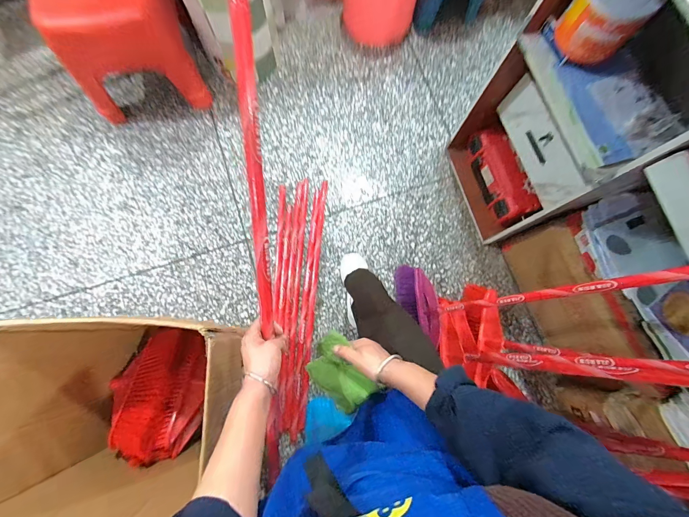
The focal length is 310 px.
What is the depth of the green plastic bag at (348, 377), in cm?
54.4
